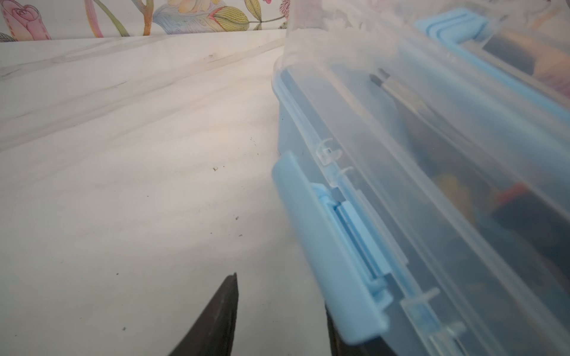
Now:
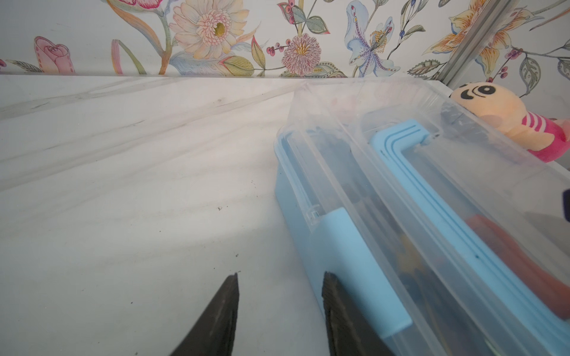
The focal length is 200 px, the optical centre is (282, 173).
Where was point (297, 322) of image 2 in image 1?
[311, 287]
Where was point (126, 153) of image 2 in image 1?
[107, 117]
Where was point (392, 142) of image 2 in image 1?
[437, 31]
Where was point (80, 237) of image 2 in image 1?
[58, 206]
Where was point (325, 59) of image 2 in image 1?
[330, 3]
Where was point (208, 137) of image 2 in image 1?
[199, 95]
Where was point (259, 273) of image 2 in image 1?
[263, 236]
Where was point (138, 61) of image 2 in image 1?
[118, 20]
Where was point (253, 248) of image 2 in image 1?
[256, 209]
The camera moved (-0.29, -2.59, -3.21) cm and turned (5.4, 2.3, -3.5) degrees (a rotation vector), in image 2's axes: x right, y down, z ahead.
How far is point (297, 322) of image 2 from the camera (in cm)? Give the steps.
Same point in image 1: (311, 287)
Lens distortion: small, but non-square pixels can throw off triangulation
Depth by eye ≈ 16.3 cm
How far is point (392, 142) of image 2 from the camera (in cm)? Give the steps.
Same point in image 1: (437, 31)
Lens distortion: small, but non-square pixels can throw off triangulation
Depth by eye ≈ 12.5 cm
